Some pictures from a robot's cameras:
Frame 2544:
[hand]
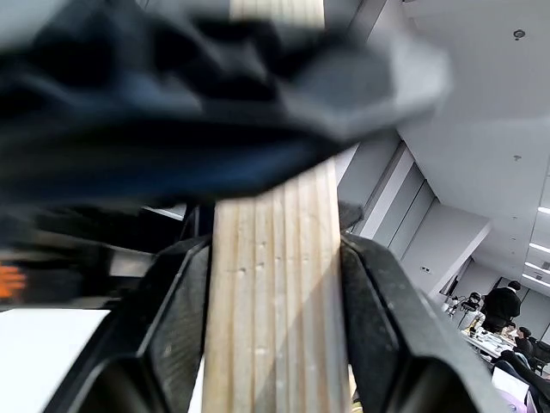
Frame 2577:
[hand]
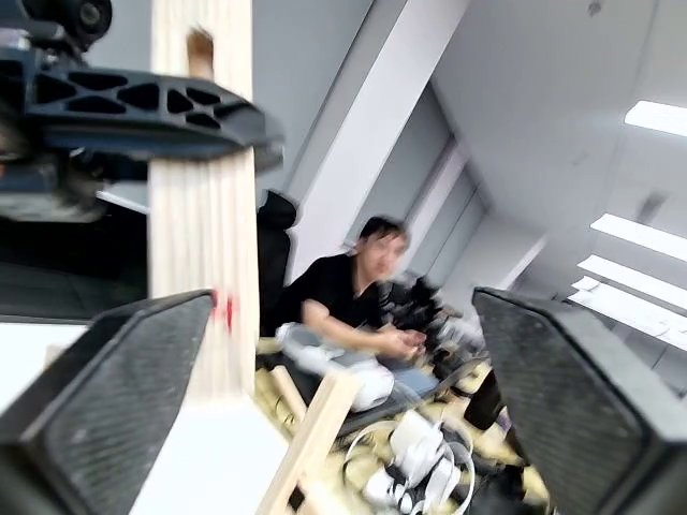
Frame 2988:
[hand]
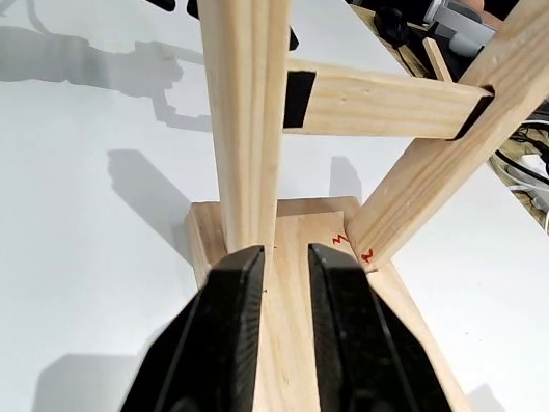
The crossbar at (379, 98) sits 134 millimeters from the camera.
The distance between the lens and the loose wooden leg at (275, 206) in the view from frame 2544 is 86 millimeters.
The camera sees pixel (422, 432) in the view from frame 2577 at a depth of 591 millimeters.
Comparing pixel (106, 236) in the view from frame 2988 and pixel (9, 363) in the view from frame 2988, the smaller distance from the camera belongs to pixel (9, 363) in the view from frame 2988.
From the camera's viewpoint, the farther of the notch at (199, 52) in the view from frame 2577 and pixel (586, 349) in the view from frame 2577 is the notch at (199, 52) in the view from frame 2577.
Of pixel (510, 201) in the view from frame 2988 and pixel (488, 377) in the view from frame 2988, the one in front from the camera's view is pixel (488, 377) in the view from frame 2988.
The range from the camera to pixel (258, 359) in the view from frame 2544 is 73 millimeters.
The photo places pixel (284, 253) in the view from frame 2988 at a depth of 211 millimeters.
